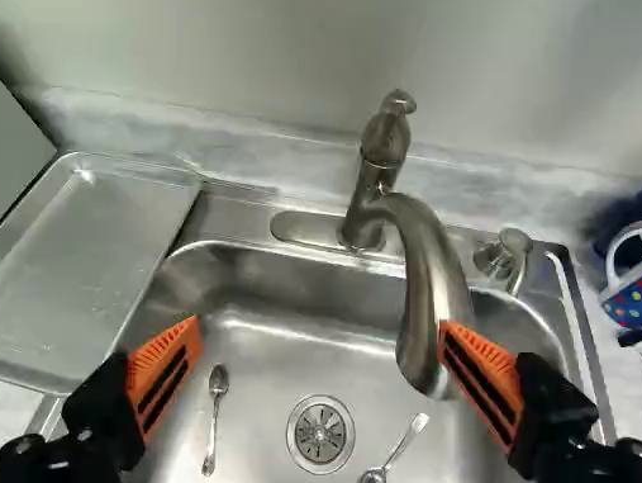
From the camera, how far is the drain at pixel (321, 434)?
The depth of the drain at pixel (321, 434) is 50.1 cm.
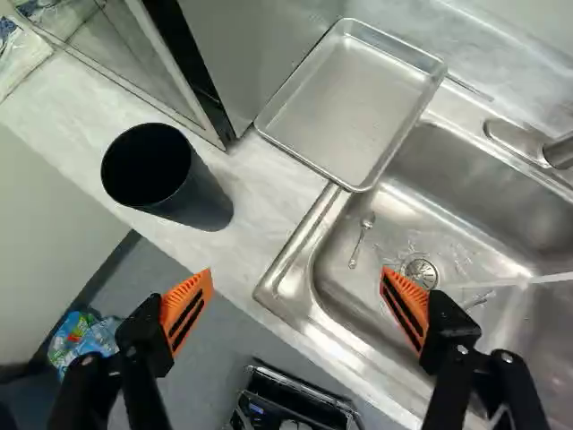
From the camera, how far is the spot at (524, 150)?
The depth of the spot at (524, 150) is 38.3 cm.
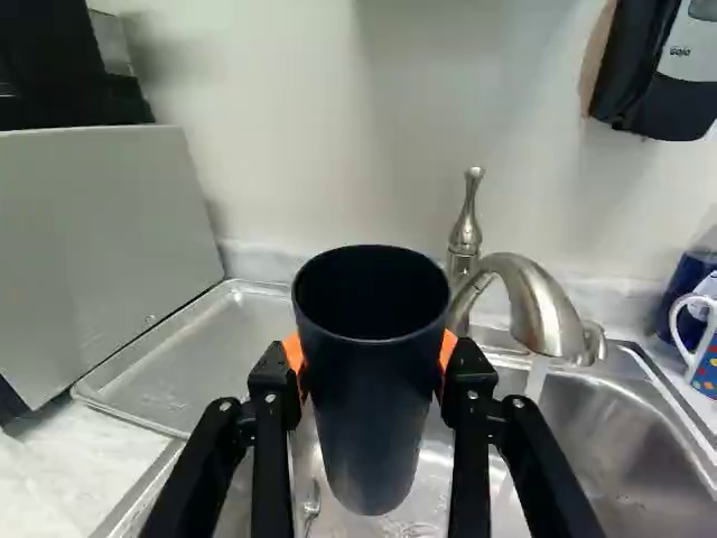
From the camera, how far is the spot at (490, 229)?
The depth of the spot at (490, 229) is 47.7 cm.
